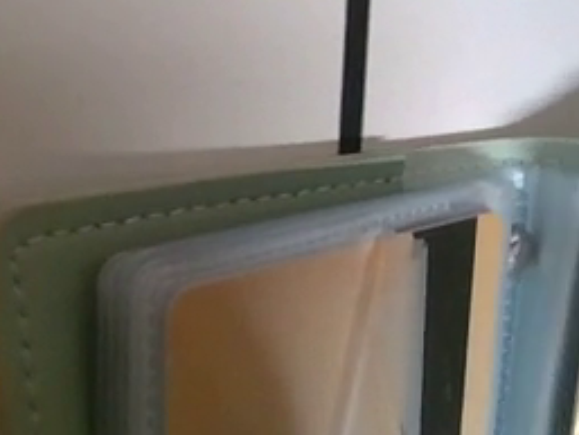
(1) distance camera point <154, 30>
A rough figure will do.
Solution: about 9cm
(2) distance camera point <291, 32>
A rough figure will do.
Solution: about 10cm
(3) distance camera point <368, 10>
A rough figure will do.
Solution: about 11cm
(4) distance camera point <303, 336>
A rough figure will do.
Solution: about 9cm
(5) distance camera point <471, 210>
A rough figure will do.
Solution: about 11cm
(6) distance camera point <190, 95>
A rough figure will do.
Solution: about 10cm
